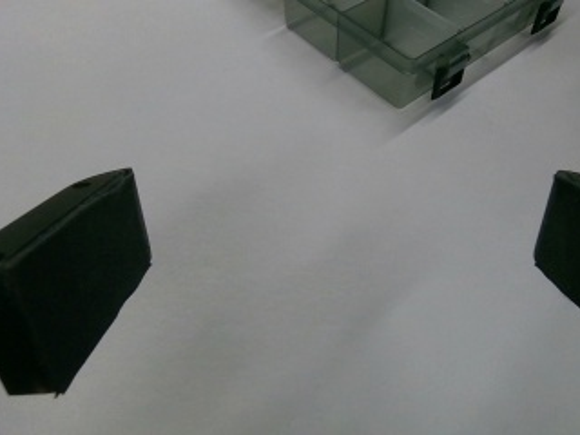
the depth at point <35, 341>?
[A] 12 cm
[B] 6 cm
[B] 6 cm
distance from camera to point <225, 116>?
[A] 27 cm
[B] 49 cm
[A] 27 cm
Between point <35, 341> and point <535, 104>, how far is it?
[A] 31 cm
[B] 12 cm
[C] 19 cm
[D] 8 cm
[A] 31 cm
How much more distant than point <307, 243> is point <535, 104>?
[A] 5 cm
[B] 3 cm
[A] 5 cm
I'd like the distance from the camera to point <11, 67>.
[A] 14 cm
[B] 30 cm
[B] 30 cm
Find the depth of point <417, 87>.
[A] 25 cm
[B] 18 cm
[A] 25 cm
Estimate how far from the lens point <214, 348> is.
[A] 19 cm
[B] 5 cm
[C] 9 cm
[A] 19 cm
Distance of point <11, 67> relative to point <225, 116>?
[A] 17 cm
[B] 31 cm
[A] 17 cm
